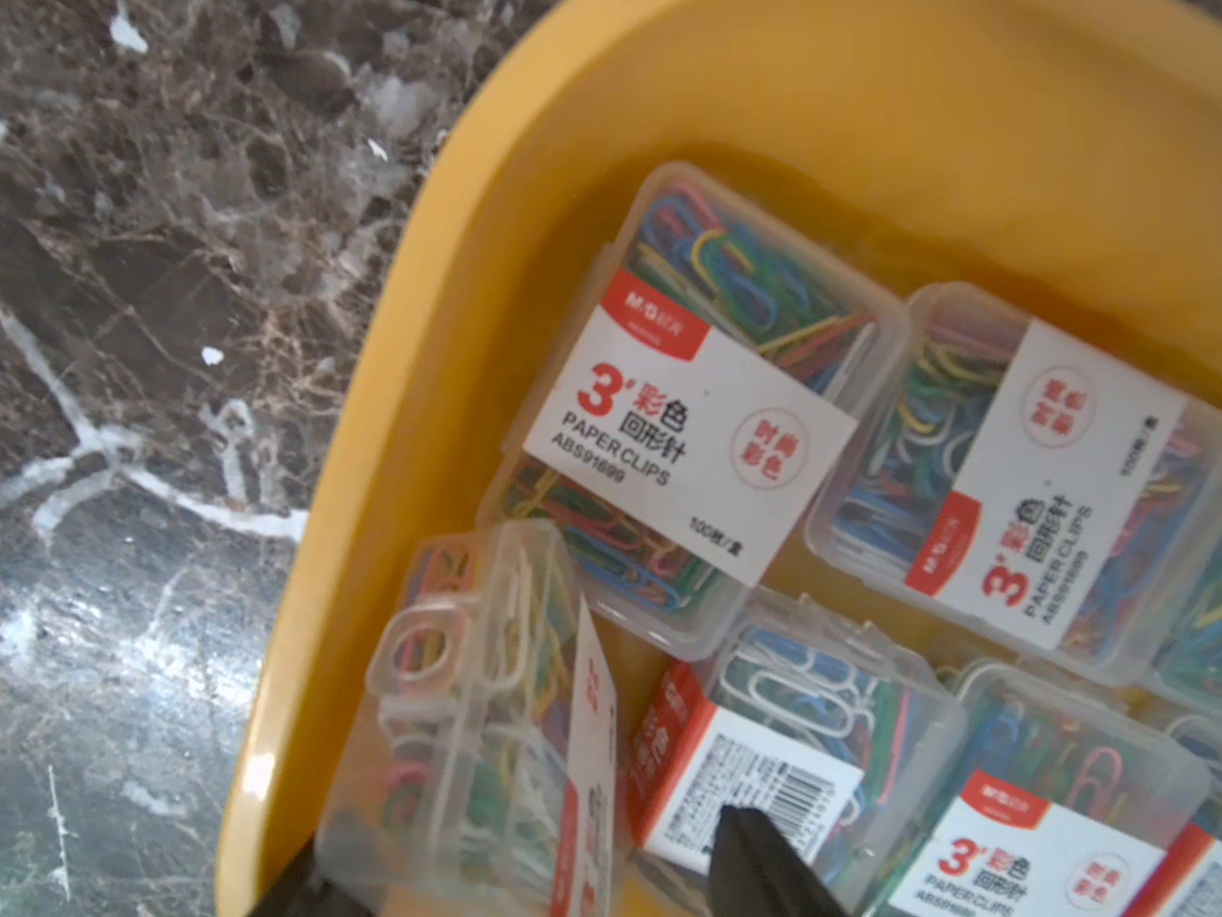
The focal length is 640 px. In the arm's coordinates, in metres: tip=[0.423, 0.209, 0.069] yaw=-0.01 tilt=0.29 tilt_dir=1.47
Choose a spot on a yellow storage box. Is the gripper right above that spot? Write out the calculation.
Yellow storage box: pixel (919, 67)
Going straight down, the gripper lands at: (540, 668)
Offset right in the image ≈ 0.043 m
Offset up in the image ≈ 0.097 m
Image right, in the arm's axes = (cos(yaw), sin(yaw)) = (cos(-0.01), sin(-0.01)) = (1.000, -0.010)
Image up, in the arm's axes = (-sin(yaw), cos(yaw)) = (0.010, 1.000)
Move = offset right × image right + offset up × image up = 0.043 × (1.000, -0.010) + 0.097 × (0.010, 1.000) = (0.044, 0.097) m
Target = tip + move = (0.423, 0.209) + (0.044, 0.097) = (0.467, 0.306) m
Length of the move = √(0.044² + 0.097²) = 0.107 m
Lined up (within 0.02 m)? 0.107 ≥ 0.02, so no
